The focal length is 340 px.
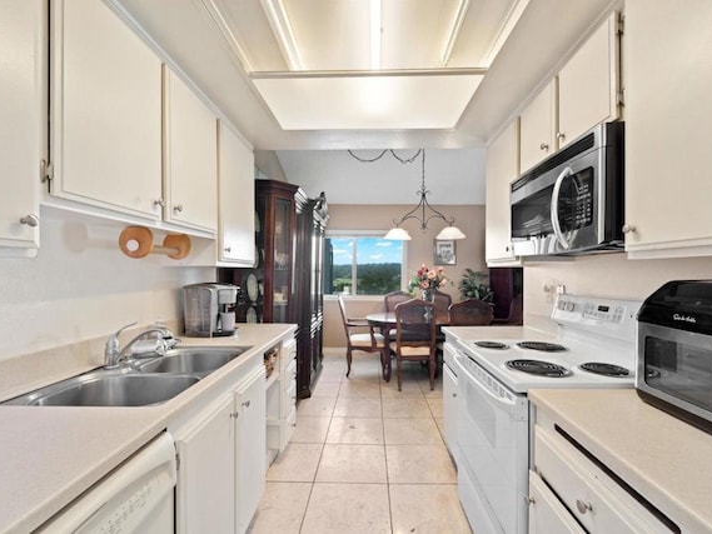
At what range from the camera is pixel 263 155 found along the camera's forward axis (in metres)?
4.01

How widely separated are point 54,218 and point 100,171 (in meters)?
0.39

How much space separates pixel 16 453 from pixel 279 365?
5.35 feet

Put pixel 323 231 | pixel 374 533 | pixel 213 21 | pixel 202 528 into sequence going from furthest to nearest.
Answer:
pixel 323 231, pixel 374 533, pixel 213 21, pixel 202 528

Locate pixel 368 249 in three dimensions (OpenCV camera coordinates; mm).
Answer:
(225, -295, 5746)

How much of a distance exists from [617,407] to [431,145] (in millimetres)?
2189

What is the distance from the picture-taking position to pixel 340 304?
14.1 feet

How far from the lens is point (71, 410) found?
38.9 inches

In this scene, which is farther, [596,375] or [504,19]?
[504,19]

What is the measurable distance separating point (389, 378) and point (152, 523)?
11.1 ft

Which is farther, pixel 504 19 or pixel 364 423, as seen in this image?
pixel 364 423

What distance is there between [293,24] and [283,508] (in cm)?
252

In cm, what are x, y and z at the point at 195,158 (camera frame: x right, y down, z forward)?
(-83, -57, 180)

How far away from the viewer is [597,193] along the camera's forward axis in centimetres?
117

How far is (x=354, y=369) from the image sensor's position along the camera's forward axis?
4.55 metres

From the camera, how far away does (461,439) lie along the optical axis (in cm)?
185

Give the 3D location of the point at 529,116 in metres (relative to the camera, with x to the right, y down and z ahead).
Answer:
(0.94, -0.81, 1.80)

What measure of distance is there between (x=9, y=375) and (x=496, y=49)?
7.79ft

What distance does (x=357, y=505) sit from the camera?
1.92 m

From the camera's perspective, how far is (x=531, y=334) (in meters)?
2.16

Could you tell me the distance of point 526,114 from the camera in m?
1.85

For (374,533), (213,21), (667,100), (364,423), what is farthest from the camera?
(364,423)
